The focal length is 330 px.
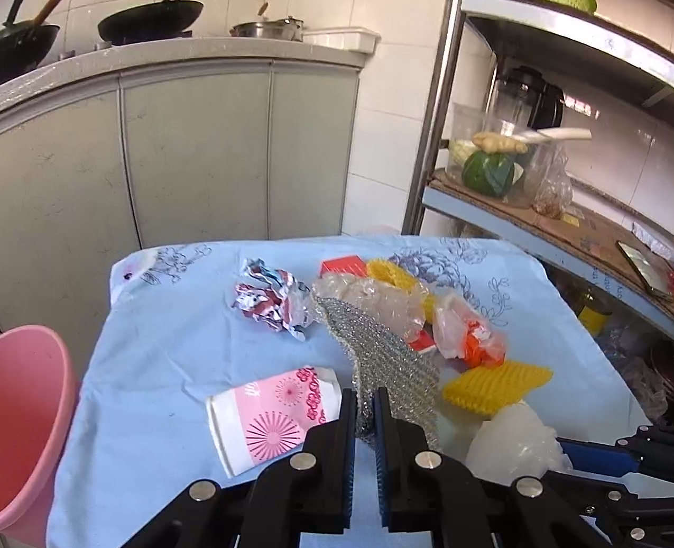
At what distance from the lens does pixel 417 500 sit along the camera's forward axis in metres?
0.062

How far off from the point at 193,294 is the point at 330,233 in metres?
0.979

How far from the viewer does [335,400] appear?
0.192 m

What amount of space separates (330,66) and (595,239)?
2.801ft

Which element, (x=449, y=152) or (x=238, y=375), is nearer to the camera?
(x=238, y=375)

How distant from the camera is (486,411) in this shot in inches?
7.24

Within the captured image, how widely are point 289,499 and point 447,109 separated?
60.8cm

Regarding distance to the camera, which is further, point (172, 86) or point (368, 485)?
point (172, 86)

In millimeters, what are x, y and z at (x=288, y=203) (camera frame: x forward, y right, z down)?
(1012, -153, -223)

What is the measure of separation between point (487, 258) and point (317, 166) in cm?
77.6

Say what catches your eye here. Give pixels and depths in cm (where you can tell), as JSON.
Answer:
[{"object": "pink bin", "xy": [2, 428]}, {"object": "silver mesh sheet", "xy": [383, 359]}, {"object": "pink paper cup", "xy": [273, 418], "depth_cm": 17.7}, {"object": "metal shelf rack", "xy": [605, 233], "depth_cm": 51.2}, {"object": "crumpled foil wrapper", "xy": [270, 302], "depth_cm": 25.3}]

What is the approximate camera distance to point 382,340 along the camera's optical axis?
0.169 metres

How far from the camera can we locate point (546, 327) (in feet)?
1.011

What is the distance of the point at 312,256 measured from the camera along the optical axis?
368 millimetres

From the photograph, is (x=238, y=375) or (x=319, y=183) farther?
(x=319, y=183)

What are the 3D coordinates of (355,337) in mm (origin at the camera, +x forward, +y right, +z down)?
(162, 9, 32)

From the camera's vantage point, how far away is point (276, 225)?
1004 millimetres

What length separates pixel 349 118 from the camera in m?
1.043
